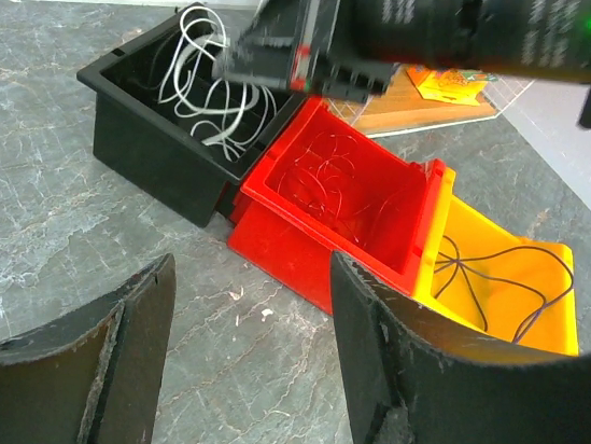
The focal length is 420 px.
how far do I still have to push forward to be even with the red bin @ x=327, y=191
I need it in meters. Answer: About 0.178 m along the axis.
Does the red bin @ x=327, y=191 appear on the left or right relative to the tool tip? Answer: right
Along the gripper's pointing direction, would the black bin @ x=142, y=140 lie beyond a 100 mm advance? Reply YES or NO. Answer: YES.
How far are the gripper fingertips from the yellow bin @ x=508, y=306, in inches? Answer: 11.4 in from the fingertips.
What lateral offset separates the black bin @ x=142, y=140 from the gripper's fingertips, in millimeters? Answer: About 72 mm to the left, I think.
